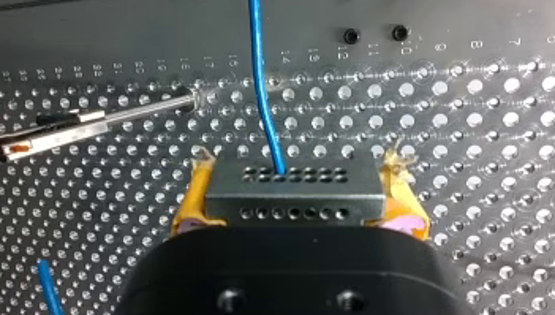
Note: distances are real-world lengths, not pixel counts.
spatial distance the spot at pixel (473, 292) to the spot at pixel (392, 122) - 126 millimetres
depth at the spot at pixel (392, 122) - 306 millimetres
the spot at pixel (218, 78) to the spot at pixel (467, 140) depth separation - 53 millimetres
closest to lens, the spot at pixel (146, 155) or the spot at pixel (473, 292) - the spot at pixel (473, 292)
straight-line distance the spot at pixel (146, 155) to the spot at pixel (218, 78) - 95 millimetres
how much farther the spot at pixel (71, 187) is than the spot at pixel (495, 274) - 120 millimetres
